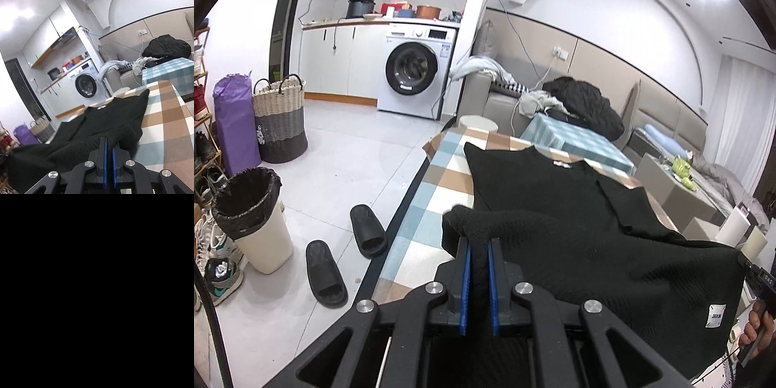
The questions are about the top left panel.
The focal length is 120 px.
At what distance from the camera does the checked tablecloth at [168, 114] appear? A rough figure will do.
1 foot
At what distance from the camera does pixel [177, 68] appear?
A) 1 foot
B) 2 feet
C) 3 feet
C
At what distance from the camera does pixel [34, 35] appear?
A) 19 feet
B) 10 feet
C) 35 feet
B
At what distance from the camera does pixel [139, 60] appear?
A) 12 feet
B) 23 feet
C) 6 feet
C
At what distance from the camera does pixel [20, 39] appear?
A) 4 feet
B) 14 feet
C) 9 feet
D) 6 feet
C
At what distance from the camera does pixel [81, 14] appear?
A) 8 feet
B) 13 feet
A
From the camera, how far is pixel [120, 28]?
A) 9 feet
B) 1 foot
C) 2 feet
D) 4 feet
A
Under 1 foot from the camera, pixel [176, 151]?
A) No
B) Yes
B
